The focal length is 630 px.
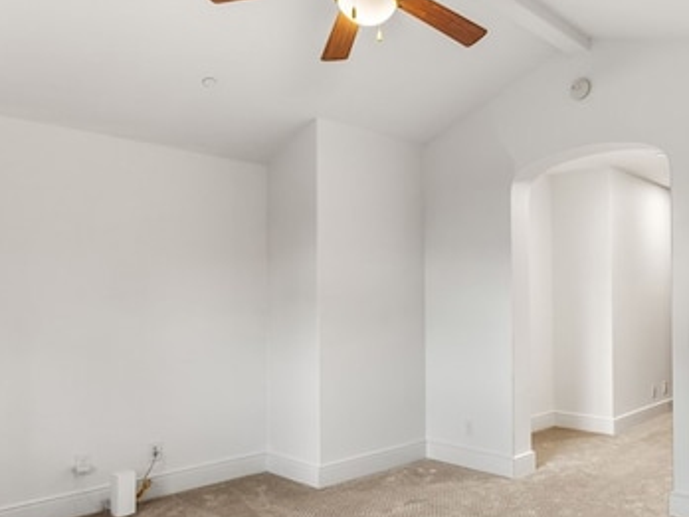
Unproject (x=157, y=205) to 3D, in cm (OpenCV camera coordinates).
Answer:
(-125, -35, 459)

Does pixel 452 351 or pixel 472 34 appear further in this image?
pixel 452 351

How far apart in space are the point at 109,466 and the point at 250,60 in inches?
107

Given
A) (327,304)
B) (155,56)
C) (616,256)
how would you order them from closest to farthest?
1. (155,56)
2. (327,304)
3. (616,256)

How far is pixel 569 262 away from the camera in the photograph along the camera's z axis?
6201 mm

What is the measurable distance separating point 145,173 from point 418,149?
6.83ft

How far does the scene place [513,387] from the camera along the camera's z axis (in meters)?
4.48

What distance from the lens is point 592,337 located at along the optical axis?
19.4 ft

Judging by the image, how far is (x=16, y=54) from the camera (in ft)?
11.6

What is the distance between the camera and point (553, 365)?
623 cm

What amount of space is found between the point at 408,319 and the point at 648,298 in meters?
3.04

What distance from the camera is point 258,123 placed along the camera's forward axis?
4.54 meters

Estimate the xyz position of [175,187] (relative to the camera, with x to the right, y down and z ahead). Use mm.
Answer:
(-1154, -487, 4667)

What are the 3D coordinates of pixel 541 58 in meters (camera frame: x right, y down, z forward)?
(1.37, -1.38, 4.27)

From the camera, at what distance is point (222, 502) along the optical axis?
4206mm

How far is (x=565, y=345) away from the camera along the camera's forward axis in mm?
6146

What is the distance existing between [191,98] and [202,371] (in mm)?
1899

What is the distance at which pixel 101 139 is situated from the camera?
4.37 meters

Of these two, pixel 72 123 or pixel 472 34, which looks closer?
pixel 472 34

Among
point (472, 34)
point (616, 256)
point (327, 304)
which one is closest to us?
point (472, 34)

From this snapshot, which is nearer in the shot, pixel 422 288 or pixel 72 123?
pixel 72 123

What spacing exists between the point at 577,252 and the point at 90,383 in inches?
176

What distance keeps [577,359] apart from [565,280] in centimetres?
82
